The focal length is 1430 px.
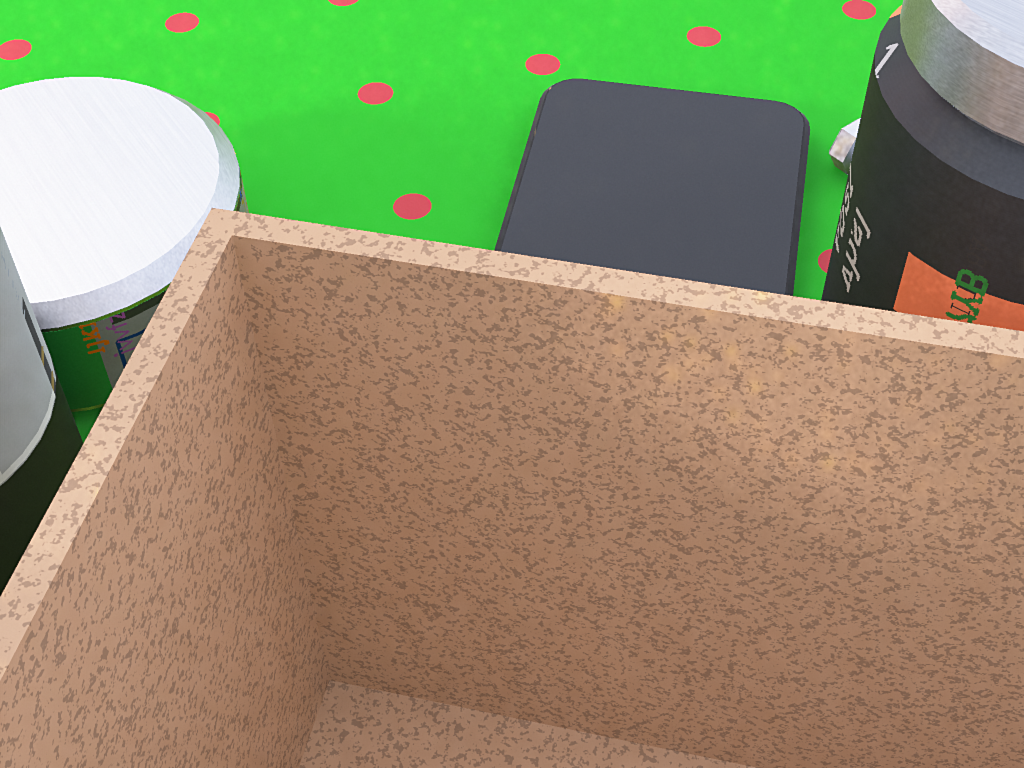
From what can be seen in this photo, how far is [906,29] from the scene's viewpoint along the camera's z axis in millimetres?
205

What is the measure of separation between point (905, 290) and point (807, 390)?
45 mm

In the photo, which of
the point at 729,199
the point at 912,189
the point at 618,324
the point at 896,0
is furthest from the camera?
the point at 896,0

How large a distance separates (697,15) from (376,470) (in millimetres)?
247

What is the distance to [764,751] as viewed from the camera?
25.7cm

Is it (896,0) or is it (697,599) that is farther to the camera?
(896,0)

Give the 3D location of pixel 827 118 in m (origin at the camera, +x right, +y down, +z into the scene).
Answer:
(0.086, -0.072, 0.389)

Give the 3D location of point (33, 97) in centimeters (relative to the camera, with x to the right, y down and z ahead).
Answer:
(-11.5, -6.9, 34.3)

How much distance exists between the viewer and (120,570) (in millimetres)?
169

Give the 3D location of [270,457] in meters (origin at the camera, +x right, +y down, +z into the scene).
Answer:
(-0.037, 0.011, 0.217)

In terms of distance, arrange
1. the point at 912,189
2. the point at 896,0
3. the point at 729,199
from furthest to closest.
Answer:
the point at 896,0
the point at 729,199
the point at 912,189

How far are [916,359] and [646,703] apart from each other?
102 millimetres

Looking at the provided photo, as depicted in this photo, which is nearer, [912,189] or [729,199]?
[912,189]

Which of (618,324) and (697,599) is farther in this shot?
(697,599)

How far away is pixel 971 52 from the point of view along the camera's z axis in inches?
7.47

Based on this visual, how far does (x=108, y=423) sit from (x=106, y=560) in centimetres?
1.6

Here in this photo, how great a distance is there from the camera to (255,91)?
0.400 meters

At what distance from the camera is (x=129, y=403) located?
0.551 ft

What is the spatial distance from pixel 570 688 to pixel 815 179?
17.3 centimetres

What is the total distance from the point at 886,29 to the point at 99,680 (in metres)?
0.147

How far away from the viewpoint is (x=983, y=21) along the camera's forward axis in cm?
18.8

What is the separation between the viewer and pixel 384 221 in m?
0.364

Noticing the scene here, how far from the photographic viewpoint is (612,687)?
0.252 meters
